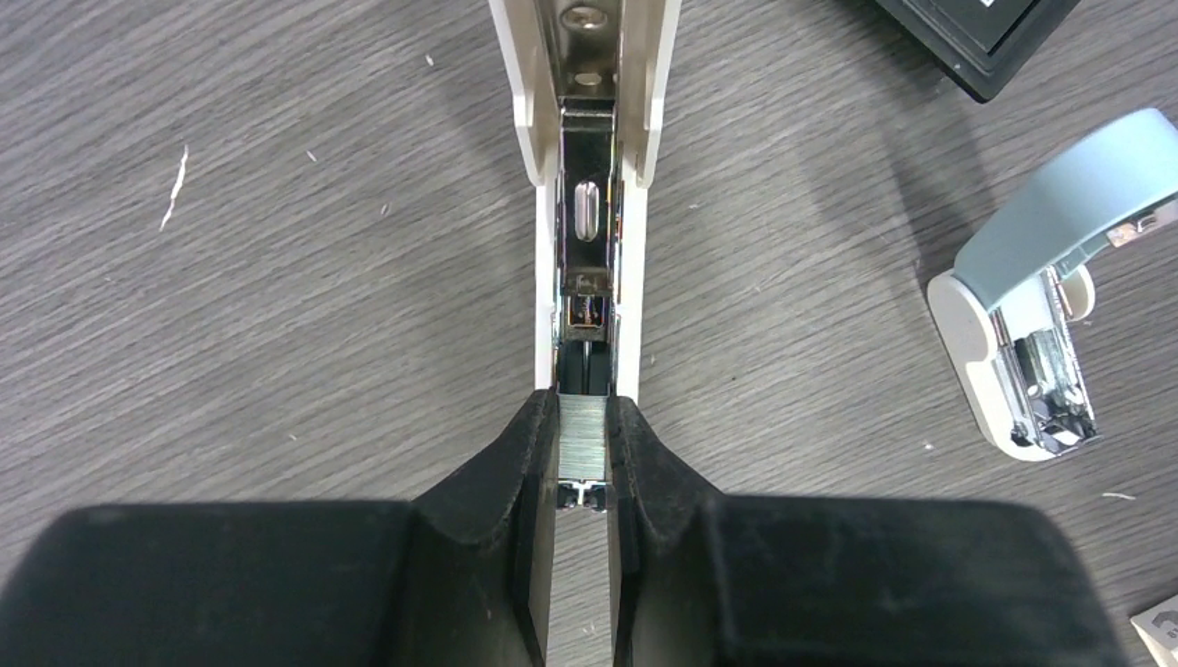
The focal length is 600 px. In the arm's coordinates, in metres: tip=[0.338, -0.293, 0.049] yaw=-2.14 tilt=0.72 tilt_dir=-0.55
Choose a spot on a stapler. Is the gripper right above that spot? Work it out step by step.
Stapler: at (1093, 200)
Going straight down, the gripper lands at: (579, 409)
Gap right in the image ≈ 0.090 m
Gap up in the image ≈ 0.048 m
Image right, in the arm's axes = (cos(yaw), sin(yaw)) = (cos(-2.14), sin(-2.14)) = (-0.539, -0.842)
Image up, in the arm's axes = (-sin(yaw), cos(yaw)) = (0.842, -0.539)
Move = gap right × image right + gap up × image up = 0.090 × (-0.539, -0.842) + 0.048 × (0.842, -0.539) = (-0.008, -0.102) m
Target = tip + move = (0.338, -0.293) + (-0.008, -0.102) = (0.330, -0.395) m
Distance to move = √((-0.008)² + (-0.102)²) = 0.102 m
Lined up (within 0.02 m)? 0.102 ≥ 0.02, so no
